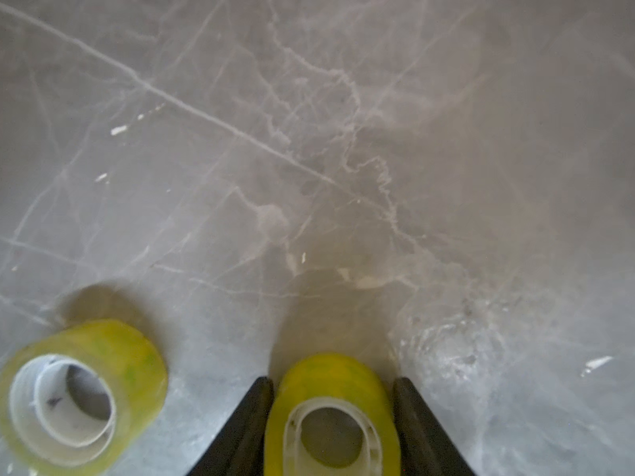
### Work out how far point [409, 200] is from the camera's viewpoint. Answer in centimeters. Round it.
9 centimeters

